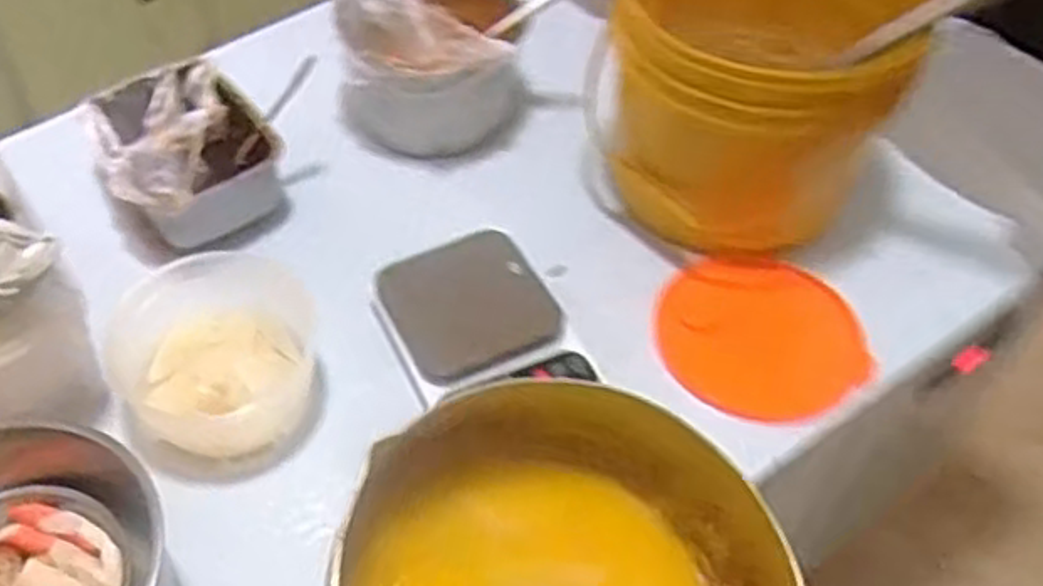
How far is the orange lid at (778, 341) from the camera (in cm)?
80.0
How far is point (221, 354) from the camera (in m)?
0.75
